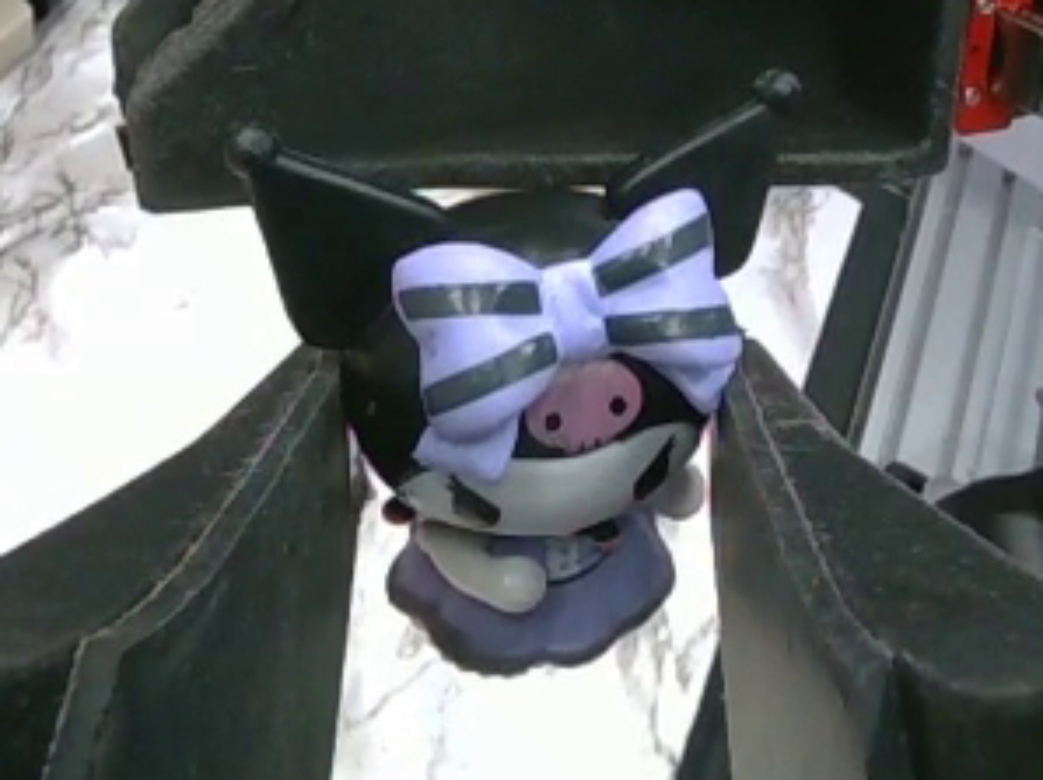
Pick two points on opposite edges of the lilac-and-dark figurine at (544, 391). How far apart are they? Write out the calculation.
Actual span ≈ 4.8 cm
Endpoints: (523, 193), (573, 662)
Span in the image = √((573 - 523)² + (662 - 193)²) = 472 px
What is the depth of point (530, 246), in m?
0.124
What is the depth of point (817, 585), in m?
0.081
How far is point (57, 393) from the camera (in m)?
0.512
